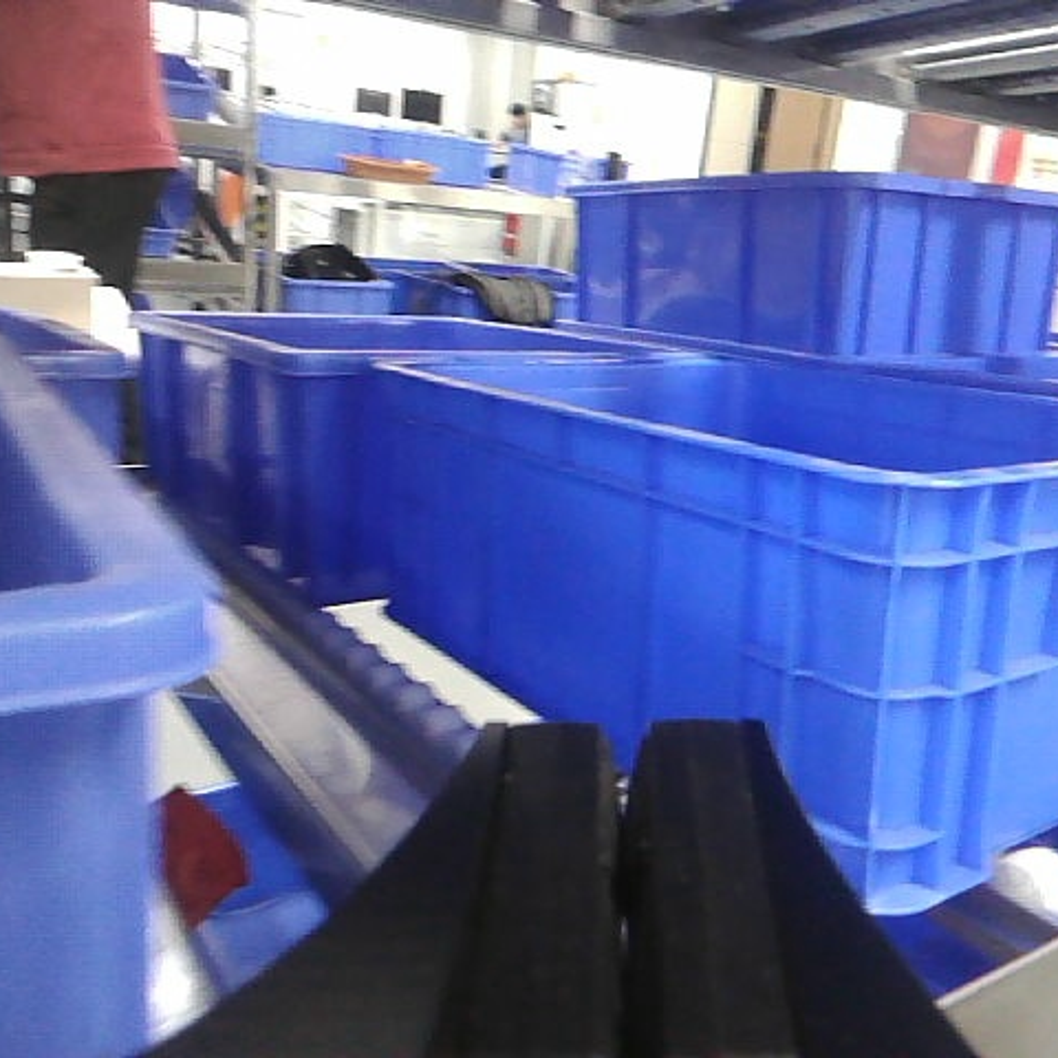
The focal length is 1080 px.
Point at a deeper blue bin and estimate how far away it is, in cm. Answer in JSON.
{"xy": [856, 265], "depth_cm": 95.2}
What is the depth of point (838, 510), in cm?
37.9
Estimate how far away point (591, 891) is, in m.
0.087
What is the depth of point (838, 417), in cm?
75.9
